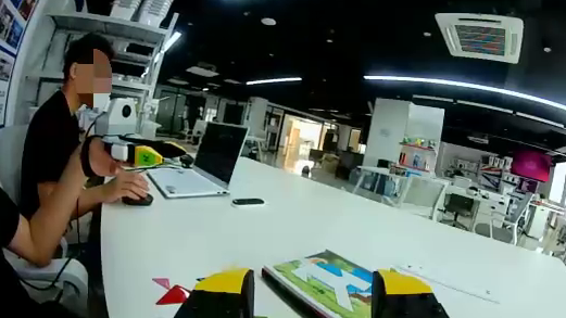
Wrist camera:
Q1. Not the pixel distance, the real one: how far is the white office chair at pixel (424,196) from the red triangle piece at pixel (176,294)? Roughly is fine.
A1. approximately 218 centimetres

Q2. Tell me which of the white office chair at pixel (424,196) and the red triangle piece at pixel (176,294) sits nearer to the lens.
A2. the red triangle piece

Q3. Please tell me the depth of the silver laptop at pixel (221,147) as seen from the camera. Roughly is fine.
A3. approximately 90 centimetres

